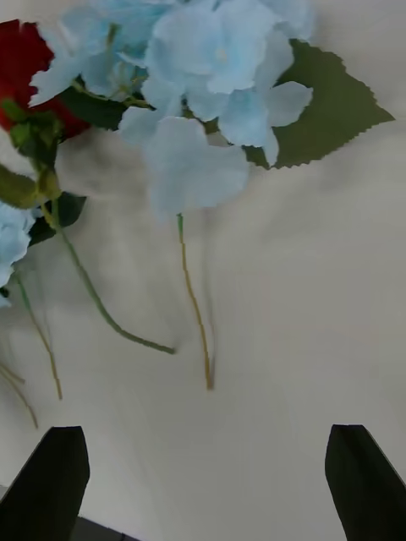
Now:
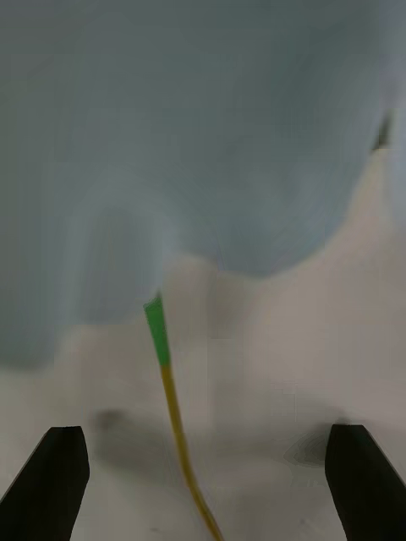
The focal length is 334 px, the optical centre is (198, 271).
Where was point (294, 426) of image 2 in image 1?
[231, 268]
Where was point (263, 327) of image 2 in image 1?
[225, 228]
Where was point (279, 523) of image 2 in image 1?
[222, 307]
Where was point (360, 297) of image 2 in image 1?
[258, 223]
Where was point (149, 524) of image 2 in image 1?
[177, 297]
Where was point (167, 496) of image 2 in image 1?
[184, 287]
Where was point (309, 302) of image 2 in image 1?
[241, 222]
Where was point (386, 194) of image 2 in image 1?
[271, 188]
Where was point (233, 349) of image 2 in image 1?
[214, 234]
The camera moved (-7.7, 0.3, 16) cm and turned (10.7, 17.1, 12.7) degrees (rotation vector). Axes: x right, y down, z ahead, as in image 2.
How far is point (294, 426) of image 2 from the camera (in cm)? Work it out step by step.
Same point in image 1: (231, 268)
Lens distortion: small
Corrected for the turn = (231, 268) rotated by (-10.7, -17.1, -12.7) degrees = (136, 335)
Shift in x = 136 - 294 = -158 px
Pixels from centre = 136 - 198 = -62 px
Depth = (focal length · move right - pixels from centre · move ahead) / shift = (334 · (-7.7) - (-62) · 16) / (-158) = (-2571.8 - (-992)) / (-158) = -1579.8 / (-158) = 10.0 cm
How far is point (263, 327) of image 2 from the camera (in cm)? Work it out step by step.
Same point in image 1: (225, 228)
Lens distortion: small
Corrected for the turn = (225, 228) rotated by (-10.7, -17.1, -12.7) degrees = (121, 297)
Shift in x = 121 - 263 = -142 px
Pixels from centre = 121 - 198 = -77 px
Depth = (focal length · move right - pixels from centre · move ahead) / shift = (334 · (-7.7) - (-77) · 16) / (-142) = (-2571.8 - (-1232)) / (-142) = -1339.8 / (-142) = 9.4 cm
